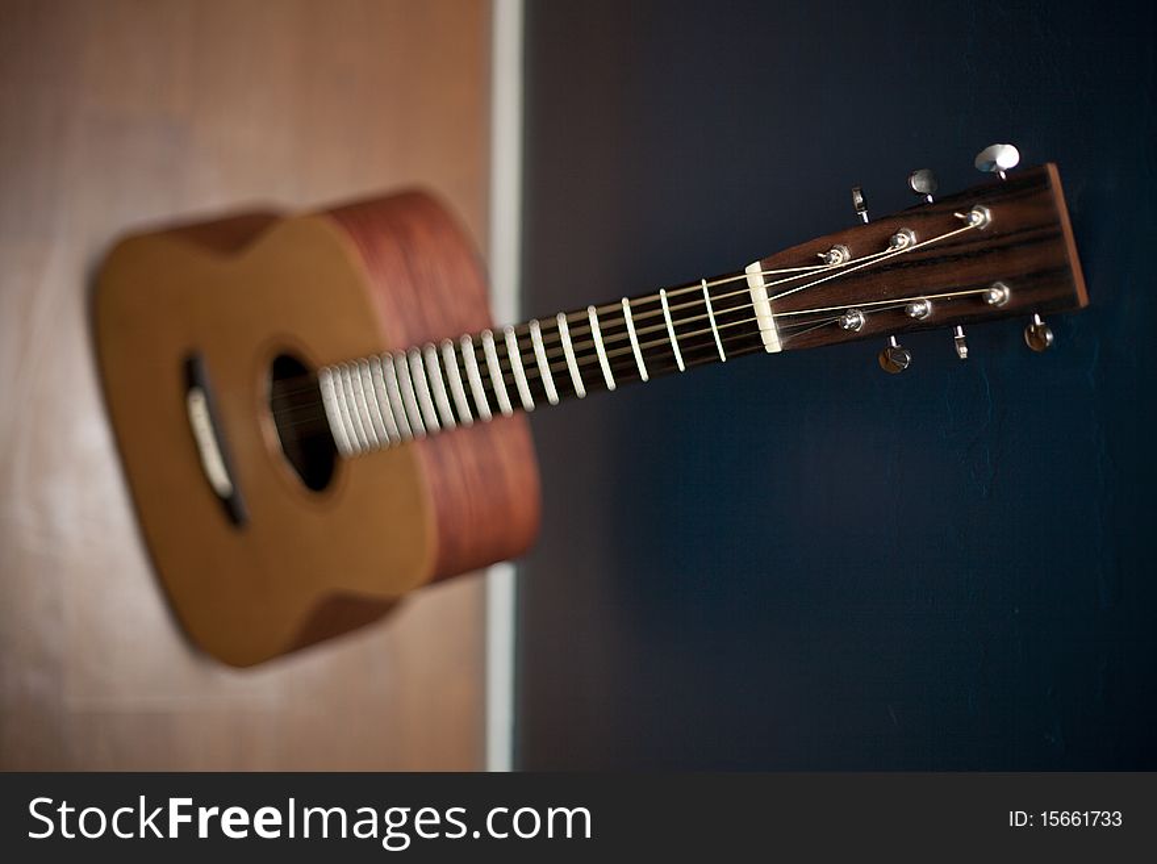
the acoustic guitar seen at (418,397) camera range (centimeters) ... 127.7
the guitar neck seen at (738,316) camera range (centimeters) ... 111.7
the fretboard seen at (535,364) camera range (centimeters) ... 121.8
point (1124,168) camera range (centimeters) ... 101.0
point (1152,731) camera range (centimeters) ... 101.0
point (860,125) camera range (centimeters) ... 118.3
